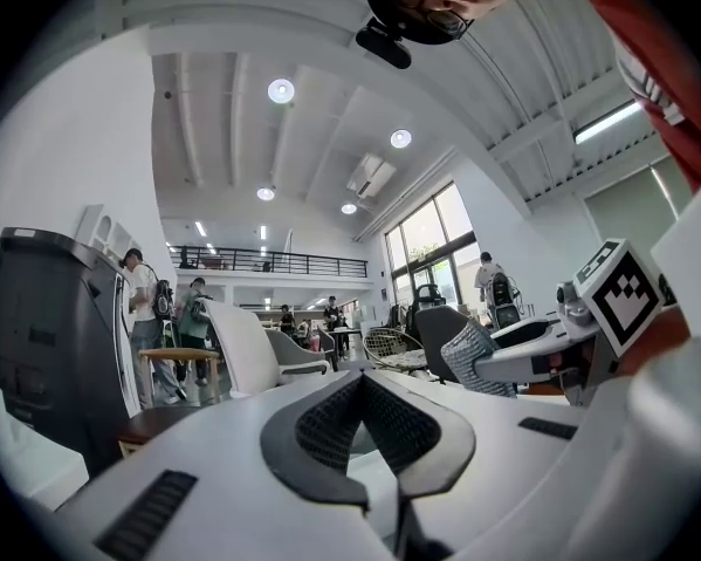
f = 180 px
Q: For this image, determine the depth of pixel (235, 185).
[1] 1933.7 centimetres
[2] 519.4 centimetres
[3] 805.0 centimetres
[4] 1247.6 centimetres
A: 2
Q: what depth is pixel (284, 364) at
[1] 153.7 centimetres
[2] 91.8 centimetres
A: 2
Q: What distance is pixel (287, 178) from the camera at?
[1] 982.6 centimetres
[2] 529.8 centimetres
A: 2
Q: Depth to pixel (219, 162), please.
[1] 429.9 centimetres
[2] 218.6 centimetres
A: 1
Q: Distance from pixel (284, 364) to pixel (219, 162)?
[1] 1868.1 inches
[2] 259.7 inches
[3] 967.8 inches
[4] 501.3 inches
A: 2
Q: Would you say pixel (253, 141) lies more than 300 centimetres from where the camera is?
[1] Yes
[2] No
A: 1
